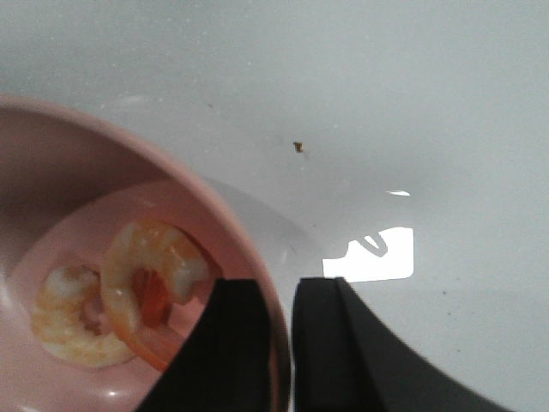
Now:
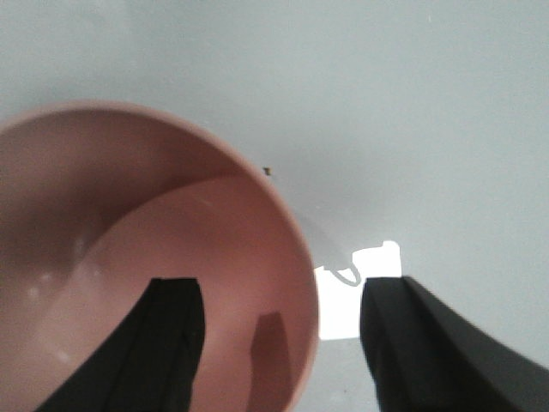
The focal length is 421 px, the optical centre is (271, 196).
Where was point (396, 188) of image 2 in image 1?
[459, 166]
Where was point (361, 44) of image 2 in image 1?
out of view
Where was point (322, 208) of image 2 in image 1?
[363, 190]
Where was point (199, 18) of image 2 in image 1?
out of view
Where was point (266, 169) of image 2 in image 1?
[298, 144]
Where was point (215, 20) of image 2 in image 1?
out of view
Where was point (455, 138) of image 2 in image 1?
[539, 102]
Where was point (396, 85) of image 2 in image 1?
[468, 31]
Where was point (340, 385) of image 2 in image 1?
hidden
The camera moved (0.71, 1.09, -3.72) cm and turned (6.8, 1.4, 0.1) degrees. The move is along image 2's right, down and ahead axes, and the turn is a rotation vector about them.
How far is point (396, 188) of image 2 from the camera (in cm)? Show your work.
Same point in image 1: (459, 166)
Lens distortion: small
Without the rotation = (459, 166) rotated by (-6.8, -1.4, -0.1) degrees = (447, 216)
Disparity in x = 447 − 396 = 51 px
Pixels from centre = 447 − 271 = 176 px
Depth = (focal length × move right − pixels from centre × move ahead) / disparity = (421 × 0.71 − 176 × (-3.72)) / 51 = (298.91 − (-654.72)) / 51 = 953.63 / 51 = 18.7 cm
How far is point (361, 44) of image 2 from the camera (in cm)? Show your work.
Same point in image 1: out of view, so can't triangulate
Depth ≈ 18.4 cm
